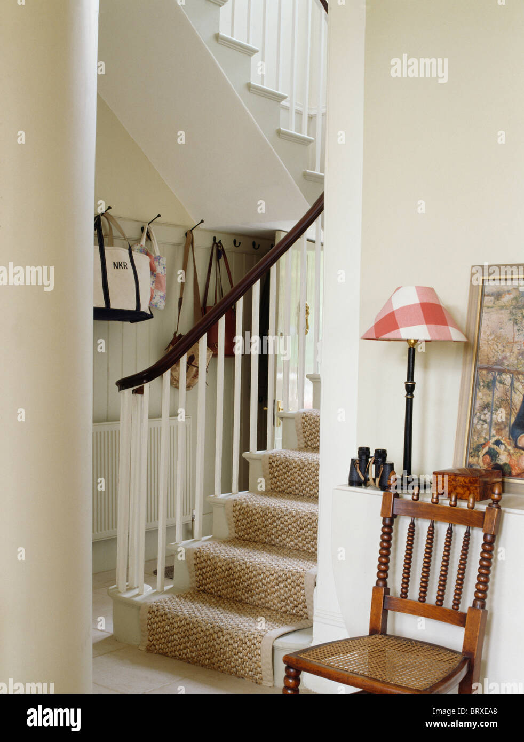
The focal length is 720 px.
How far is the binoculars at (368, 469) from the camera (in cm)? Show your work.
Edges: (349, 469), (393, 469)
Actual size: about 14.3 cm
Size in pixels = 393 - 349 = 44 px
Distance from the camera = focal length * actual size / size in pixels = 720 * 14.3 / 44 = 234.0 cm
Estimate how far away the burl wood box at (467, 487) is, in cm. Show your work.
Edges: (432, 483), (502, 485)
Actual size: about 19.9 cm
Size in pixels = sqrt((502 - 432)^2 + (485 - 483)^2) = 70 px
Distance from the camera = focal length * actual size / size in pixels = 720 * 19.9 / 70 = 204.7 cm
